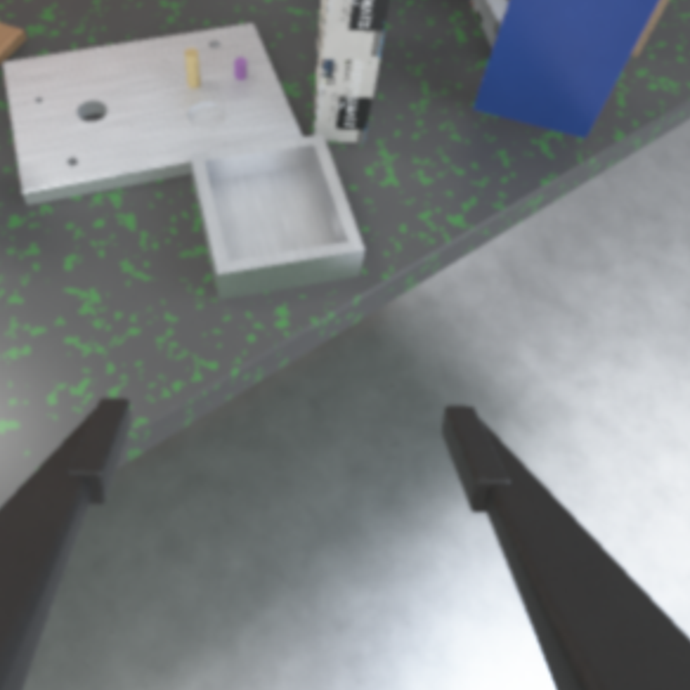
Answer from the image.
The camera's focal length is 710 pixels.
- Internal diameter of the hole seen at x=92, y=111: 2.0 cm
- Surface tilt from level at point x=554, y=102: 90 deg
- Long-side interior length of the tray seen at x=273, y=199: 7.7 cm
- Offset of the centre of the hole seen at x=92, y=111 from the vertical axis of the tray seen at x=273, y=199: 14.7 cm
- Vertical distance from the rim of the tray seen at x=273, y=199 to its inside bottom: 1.8 cm
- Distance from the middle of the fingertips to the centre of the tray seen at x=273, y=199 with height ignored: 21.9 cm
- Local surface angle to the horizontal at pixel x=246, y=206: 0 deg
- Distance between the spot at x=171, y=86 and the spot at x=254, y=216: 12.4 cm
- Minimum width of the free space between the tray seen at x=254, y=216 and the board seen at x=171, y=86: 0.8 cm
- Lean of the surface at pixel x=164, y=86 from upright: 90 deg
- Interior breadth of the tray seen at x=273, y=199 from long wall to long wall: 6.9 cm
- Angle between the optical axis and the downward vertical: 31 deg
